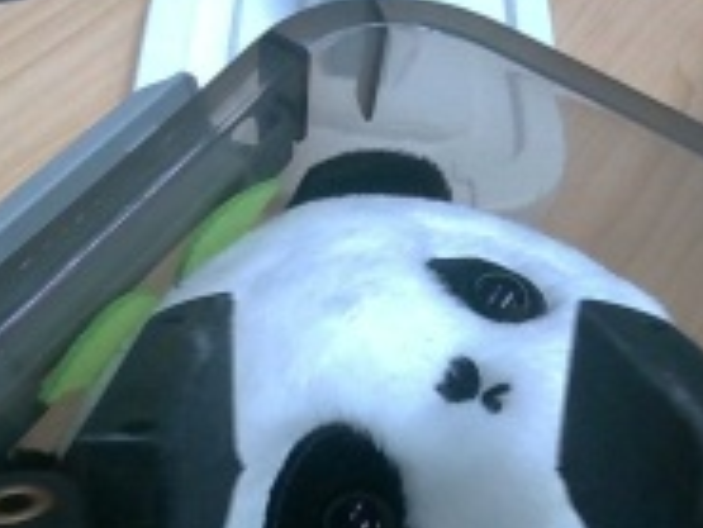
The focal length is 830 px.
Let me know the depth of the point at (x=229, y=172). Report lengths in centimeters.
About 16 cm
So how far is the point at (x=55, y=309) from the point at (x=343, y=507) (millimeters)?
About 54 mm
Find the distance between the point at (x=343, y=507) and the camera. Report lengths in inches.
About 5 in
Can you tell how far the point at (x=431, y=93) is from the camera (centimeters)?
About 18 cm
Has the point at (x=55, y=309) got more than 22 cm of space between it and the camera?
No
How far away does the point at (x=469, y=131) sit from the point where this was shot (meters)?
About 0.18 m
